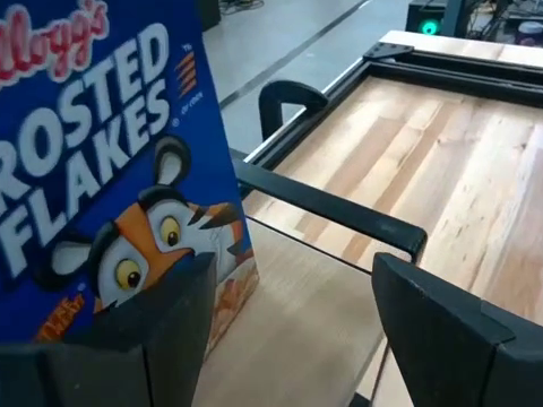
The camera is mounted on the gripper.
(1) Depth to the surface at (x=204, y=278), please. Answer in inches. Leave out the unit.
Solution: 4
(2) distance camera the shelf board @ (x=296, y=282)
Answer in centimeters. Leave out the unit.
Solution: 15
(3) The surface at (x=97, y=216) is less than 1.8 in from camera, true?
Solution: no
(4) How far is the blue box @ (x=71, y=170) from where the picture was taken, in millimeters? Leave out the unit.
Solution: 64
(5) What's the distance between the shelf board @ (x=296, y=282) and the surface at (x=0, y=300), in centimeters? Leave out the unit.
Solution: 10
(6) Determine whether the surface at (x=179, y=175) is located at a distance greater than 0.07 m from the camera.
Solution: yes
